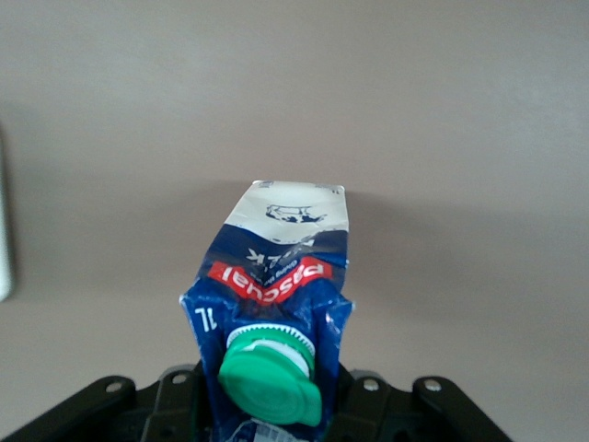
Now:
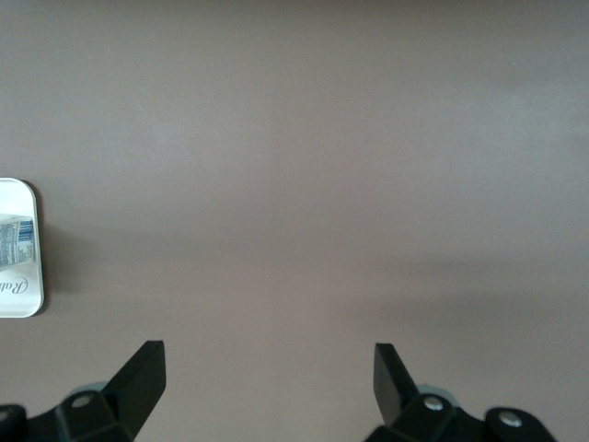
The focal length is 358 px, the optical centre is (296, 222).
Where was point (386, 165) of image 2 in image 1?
[535, 143]
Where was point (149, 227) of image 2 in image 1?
[170, 198]
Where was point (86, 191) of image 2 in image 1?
[76, 134]
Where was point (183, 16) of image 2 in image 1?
out of view
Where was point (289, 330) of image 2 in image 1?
[353, 354]
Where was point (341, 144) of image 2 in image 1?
[476, 103]
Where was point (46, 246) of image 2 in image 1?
[16, 209]
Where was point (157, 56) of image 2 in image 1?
out of view
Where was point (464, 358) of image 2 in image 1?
[577, 411]
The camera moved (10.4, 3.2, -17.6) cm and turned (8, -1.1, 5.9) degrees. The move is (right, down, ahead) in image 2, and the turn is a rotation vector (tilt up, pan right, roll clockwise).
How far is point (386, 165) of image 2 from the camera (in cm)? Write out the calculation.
Same point in image 1: (535, 143)
Lens distortion: small
With the camera's turn undone = (535, 143) rotated by (-8, 1.1, -5.9) degrees = (532, 169)
Parallax in x = 532 - 386 = 146 px
Pixels from centre = 532 - 296 = 236 px
Depth = (focal length * move right - pixels from centre * move ahead) / parallax = (358 * 10.4 - 236 * (-17.6)) / 146 = (3723.2 - (-4153.6)) / 146 = 7876.8 / 146 = 54.0 cm
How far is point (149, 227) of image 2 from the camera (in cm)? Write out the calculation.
Same point in image 1: (170, 198)
Lens distortion: small
With the camera's turn undone = (170, 198) rotated by (-8, 1.1, -5.9) degrees = (178, 261)
Parallax in y = 261 - 227 = 34 px
Pixels from centre = 261 - 222 = 39 px
Depth = (focal length * move down - pixels from centre * move ahead) / parallax = (358 * 3.2 - 39 * (-17.6)) / 34 = (1145.6 - (-686.4)) / 34 = 1832 / 34 = 53.9 cm
